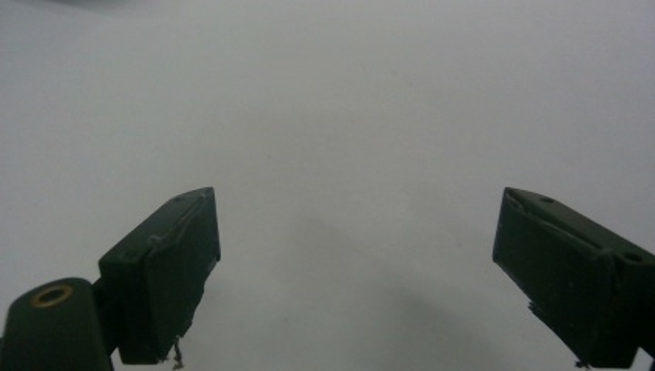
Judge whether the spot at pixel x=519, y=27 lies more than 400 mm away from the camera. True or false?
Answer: False.
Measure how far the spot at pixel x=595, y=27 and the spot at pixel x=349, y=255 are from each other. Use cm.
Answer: 23.1 cm.
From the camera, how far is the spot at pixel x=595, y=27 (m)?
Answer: 0.221 m.
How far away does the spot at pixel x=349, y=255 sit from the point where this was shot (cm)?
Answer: 13.6 cm.
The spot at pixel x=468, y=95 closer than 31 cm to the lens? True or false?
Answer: True.
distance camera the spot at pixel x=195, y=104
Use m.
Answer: 0.174 m.
